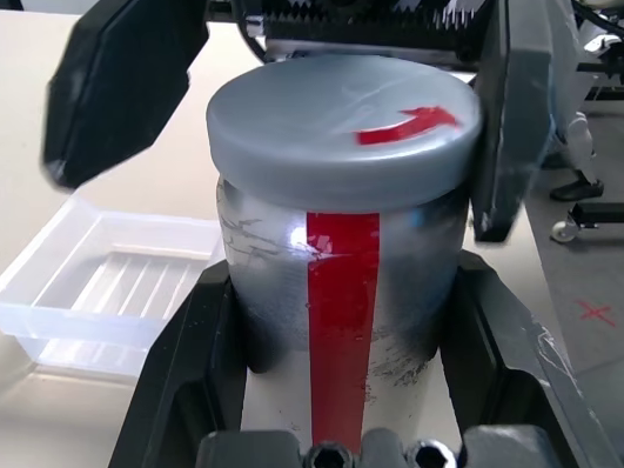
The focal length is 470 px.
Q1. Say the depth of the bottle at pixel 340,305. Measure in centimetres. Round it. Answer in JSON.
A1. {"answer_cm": 9}

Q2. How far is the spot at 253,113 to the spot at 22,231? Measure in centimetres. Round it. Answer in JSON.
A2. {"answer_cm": 28}

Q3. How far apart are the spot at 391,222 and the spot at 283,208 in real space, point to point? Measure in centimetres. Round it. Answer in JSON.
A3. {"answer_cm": 2}

